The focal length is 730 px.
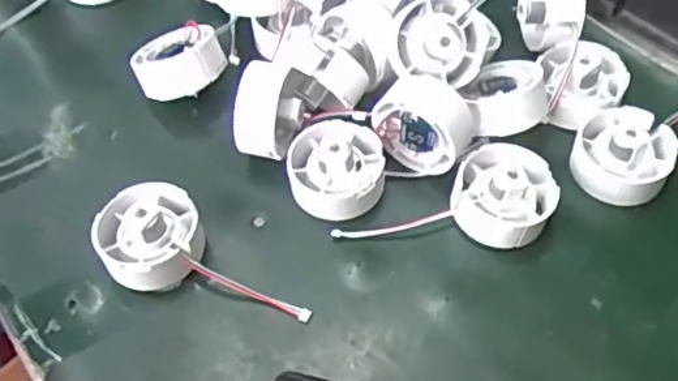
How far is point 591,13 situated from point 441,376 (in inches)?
10.99

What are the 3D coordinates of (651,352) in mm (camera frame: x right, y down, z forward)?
(155, 81, 361)

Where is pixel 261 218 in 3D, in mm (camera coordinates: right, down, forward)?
(-44, 16, 414)

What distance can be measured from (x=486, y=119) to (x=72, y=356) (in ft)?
0.847

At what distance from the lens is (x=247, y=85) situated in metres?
0.405

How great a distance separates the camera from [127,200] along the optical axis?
39.5cm

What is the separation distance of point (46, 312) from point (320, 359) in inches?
5.82

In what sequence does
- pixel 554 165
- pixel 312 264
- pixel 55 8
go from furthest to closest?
pixel 55 8, pixel 554 165, pixel 312 264

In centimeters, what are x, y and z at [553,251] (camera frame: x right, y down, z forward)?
(11.9, 3.4, 40.2)

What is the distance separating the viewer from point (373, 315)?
0.379 metres

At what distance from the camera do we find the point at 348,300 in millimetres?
384

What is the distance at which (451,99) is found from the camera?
39.4 cm

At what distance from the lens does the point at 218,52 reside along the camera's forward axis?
1.492 feet

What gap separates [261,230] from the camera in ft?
1.370

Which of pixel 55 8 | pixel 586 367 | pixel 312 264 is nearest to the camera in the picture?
pixel 586 367

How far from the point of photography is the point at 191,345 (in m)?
0.372

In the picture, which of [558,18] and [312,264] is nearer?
[312,264]

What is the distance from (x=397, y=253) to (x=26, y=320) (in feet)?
0.658

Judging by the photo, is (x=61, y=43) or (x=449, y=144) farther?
(x=61, y=43)

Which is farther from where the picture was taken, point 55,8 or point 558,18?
point 55,8

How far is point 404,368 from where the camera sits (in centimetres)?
35.9

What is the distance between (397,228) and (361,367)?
0.277ft

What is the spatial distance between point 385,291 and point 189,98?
0.178 meters
